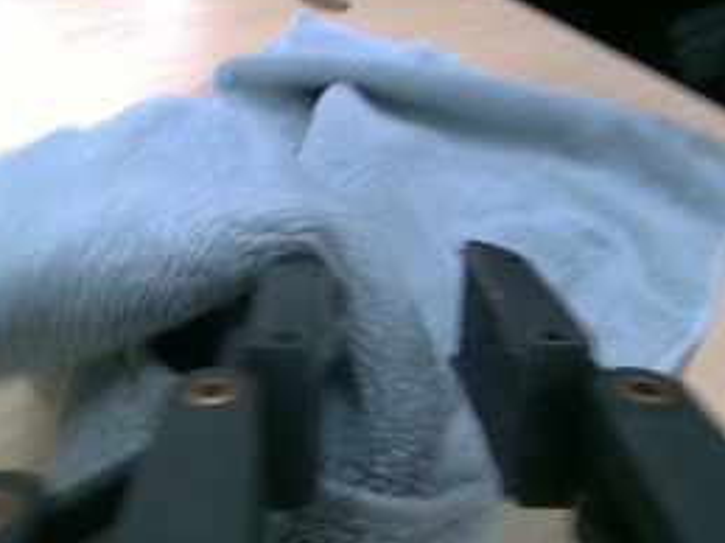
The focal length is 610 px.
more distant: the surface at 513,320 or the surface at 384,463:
The surface at 384,463.
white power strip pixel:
Not found.
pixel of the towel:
524,158
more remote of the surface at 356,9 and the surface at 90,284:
The surface at 356,9.
